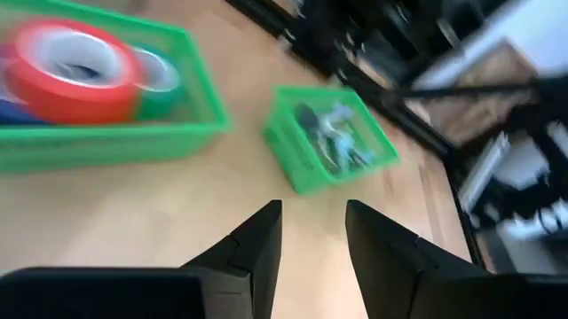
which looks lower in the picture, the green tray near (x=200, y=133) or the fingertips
the fingertips
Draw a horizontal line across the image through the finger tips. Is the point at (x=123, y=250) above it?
no
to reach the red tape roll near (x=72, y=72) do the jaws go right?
no
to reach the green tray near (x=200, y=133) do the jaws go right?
no
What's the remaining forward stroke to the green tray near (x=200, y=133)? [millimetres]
111
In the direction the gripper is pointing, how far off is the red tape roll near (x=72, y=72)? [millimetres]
67
